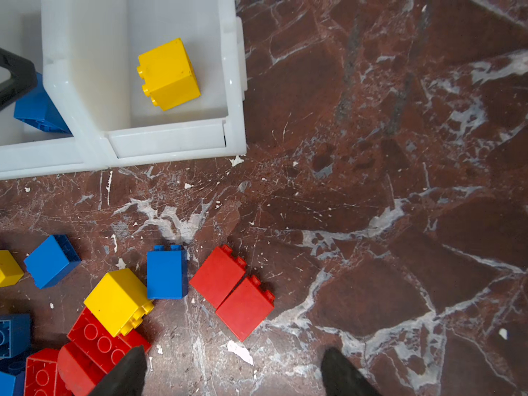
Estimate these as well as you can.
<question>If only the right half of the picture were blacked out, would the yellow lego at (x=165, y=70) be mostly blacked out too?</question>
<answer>No.</answer>
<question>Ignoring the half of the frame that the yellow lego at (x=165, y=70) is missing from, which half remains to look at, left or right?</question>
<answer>Left.</answer>
